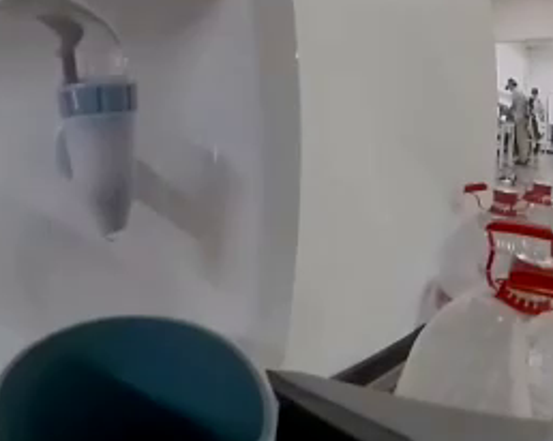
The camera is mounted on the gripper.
less depth (the spot at pixel <219, 253> vs the blue tap at <97, 127>): the blue tap at <97, 127>
distance the blue tap at <97, 127> to the spot at pixel <374, 105>: 0.66 meters
proximity winner the spot at pixel <333, 101> vs the spot at pixel <363, 193>: the spot at pixel <333, 101>
the spot at pixel <363, 193> → the spot at pixel <333, 101> length: 0.19 meters
nearer of the spot at pixel <339, 148> and the spot at pixel <35, 146>: the spot at pixel <35, 146>
measured depth of the spot at pixel <374, 105>: 0.66 meters
